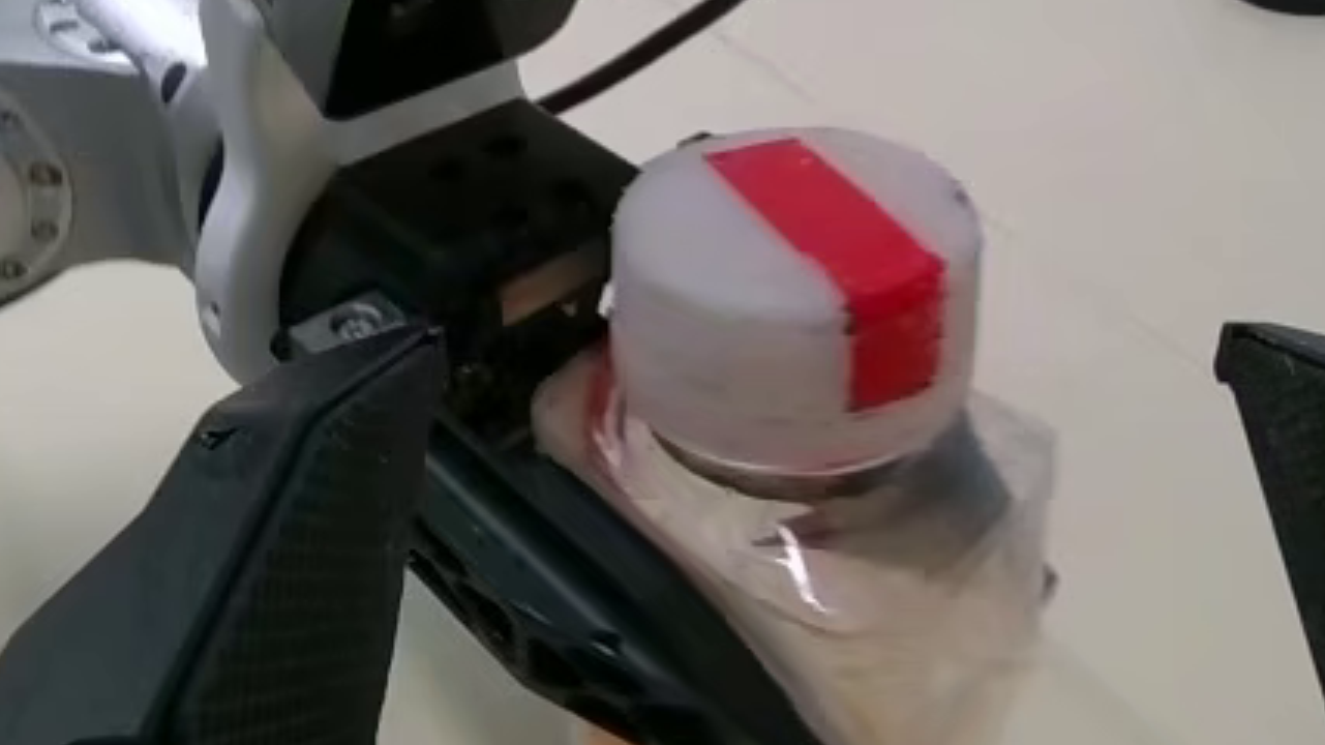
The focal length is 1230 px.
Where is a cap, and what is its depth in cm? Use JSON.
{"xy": [799, 268], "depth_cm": 11.2}
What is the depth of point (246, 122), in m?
0.167
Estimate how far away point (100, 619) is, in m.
0.062
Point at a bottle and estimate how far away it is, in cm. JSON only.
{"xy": [777, 414], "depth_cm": 11.5}
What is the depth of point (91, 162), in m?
0.220
